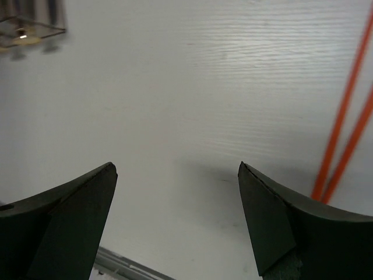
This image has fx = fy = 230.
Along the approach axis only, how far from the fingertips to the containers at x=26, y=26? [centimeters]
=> 21.1 cm.
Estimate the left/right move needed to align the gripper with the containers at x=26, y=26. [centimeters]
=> Left: 19.7 cm.
